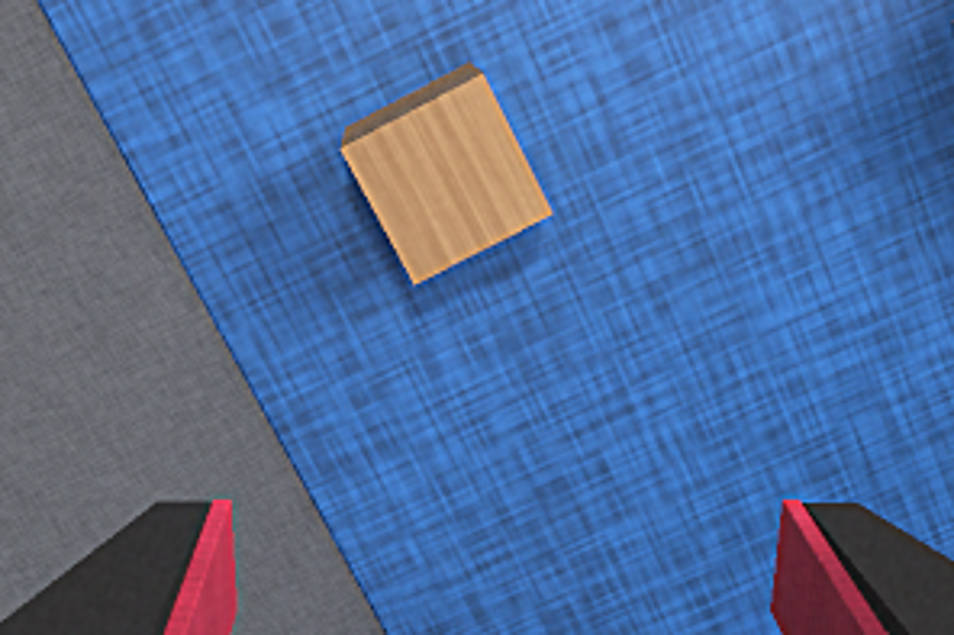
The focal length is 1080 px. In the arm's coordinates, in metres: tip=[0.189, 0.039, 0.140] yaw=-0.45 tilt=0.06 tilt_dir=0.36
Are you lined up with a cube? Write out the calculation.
Cube: at (443, 172)
Spot straight below the gripper: (426, 191)
Error right in the image ≈ 0.006 m
Error up in the image ≈ 0.006 m
Image right, in the arm's axes = (cos(yaw), sin(yaw)) = (cos(-0.45), sin(-0.45)) = (0.900, -0.435)
Image up, in the arm's axes = (-sin(yaw), cos(yaw)) = (0.435, 0.900)
Move = error right × image right + error up × image up = 0.006 × (0.900, -0.435) + 0.006 × (0.435, 0.900) = (0.008, 0.003) m
New position = tip + move = (0.189, 0.039) + (0.008, 0.003) = (0.197, 0.042) m
Distance to move = √(0.008² + 0.003²) = 0.009 m
Lined up (within 0.02 m)? 0.009 < 0.02, so yes
